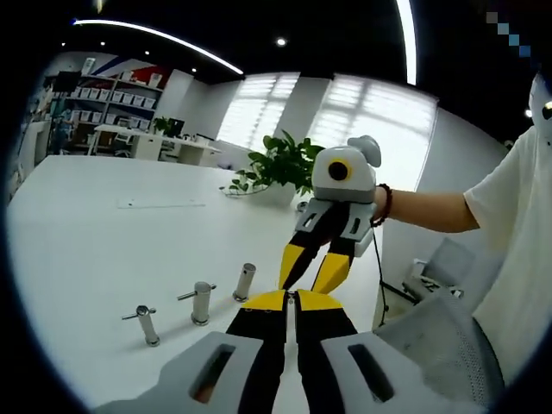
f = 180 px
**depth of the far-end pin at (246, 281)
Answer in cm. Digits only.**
24.8

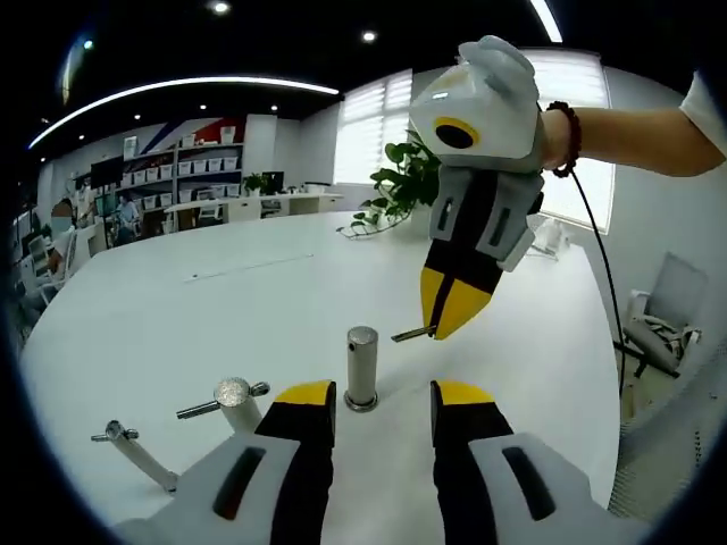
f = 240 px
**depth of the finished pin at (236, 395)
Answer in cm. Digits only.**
8.6

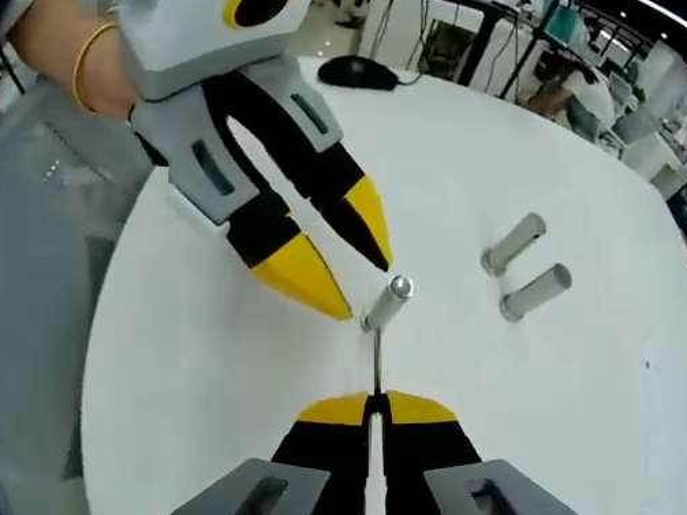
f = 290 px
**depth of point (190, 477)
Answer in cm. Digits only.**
12.3

